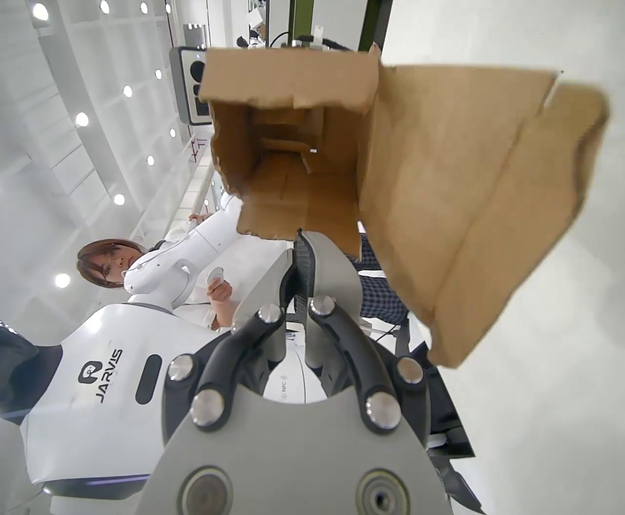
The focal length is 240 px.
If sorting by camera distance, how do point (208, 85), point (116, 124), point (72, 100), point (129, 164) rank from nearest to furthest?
point (208, 85)
point (72, 100)
point (116, 124)
point (129, 164)

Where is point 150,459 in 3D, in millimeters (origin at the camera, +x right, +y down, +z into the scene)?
(-218, 295, 287)

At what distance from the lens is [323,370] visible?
8.8 centimetres

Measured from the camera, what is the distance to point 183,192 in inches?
231.30

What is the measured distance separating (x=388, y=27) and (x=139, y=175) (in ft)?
18.144

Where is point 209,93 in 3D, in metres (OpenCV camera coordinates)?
(-0.041, -0.062, 0.094)

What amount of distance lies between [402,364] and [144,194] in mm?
5897

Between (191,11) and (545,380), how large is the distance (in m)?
7.324

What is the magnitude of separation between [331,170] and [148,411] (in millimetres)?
403

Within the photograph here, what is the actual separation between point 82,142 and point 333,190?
5.056 m

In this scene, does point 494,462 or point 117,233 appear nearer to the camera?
point 494,462

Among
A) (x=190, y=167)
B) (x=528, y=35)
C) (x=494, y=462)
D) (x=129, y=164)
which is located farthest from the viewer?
(x=190, y=167)

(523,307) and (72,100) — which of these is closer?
(523,307)

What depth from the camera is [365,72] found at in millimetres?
87

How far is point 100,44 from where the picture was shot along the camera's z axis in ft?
10.822

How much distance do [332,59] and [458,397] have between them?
0.420m

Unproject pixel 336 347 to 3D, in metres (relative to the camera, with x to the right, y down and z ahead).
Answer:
(0.009, 0.034, 0.076)

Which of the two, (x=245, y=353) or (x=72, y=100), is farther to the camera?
(x=72, y=100)

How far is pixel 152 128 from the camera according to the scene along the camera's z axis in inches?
186.93

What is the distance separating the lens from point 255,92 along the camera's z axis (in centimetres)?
9.0

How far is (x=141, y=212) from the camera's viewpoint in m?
4.673

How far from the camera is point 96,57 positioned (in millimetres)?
3295

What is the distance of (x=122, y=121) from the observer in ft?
13.131
